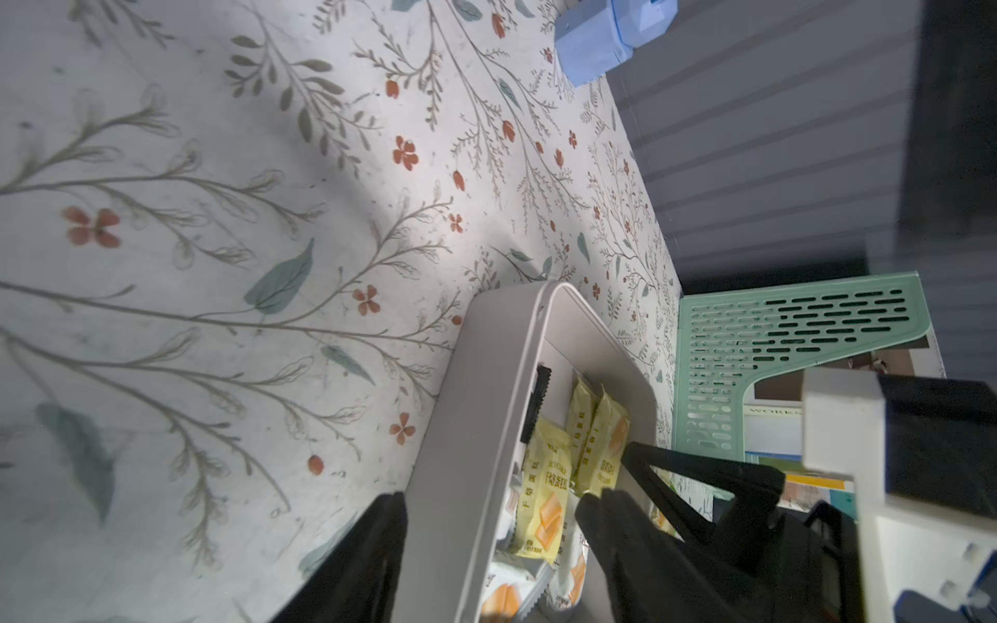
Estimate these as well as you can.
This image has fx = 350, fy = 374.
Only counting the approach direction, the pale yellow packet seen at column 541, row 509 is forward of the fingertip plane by 0.086 metres.
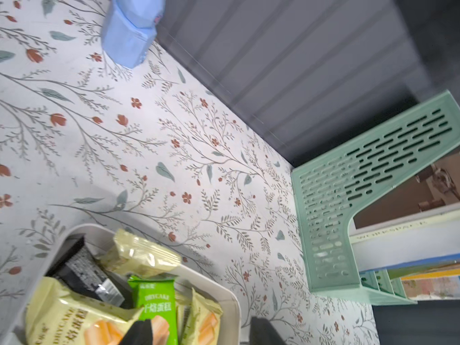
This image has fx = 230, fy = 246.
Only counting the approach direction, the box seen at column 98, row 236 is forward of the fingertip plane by 0.102 metres.
